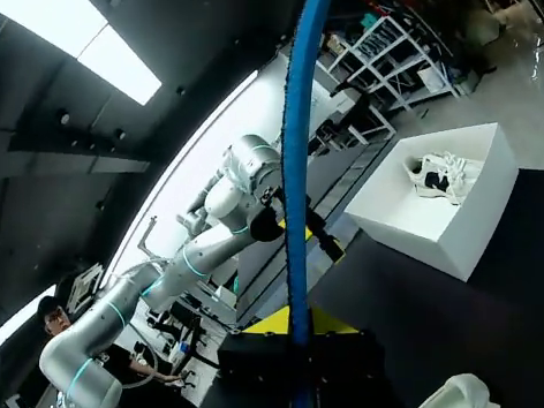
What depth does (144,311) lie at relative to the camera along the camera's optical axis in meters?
4.142

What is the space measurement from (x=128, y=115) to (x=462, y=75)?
473.2cm

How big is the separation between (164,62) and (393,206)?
148.04 inches

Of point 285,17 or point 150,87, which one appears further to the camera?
point 285,17

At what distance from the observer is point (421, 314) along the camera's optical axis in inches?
14.55

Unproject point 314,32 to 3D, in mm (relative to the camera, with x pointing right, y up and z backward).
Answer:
(12, 57, -64)

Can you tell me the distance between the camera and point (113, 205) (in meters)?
4.373

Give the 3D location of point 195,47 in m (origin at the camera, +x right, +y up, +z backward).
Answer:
(-1.345, 2.583, -3.275)

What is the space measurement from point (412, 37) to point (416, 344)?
10.738 ft

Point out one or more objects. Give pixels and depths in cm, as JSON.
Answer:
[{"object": "insole", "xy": [296, 143], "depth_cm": 7.5}, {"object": "shoebox", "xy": [423, 238], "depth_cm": 33.6}]

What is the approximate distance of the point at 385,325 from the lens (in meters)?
0.429

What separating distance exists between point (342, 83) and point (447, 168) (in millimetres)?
4131

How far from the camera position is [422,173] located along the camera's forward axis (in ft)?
1.779

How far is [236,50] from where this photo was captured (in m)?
4.192

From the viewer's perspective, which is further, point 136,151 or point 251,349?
point 136,151

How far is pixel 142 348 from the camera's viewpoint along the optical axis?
111.00 inches

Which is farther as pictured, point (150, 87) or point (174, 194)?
point (174, 194)

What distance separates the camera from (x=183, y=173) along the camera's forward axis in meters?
4.457
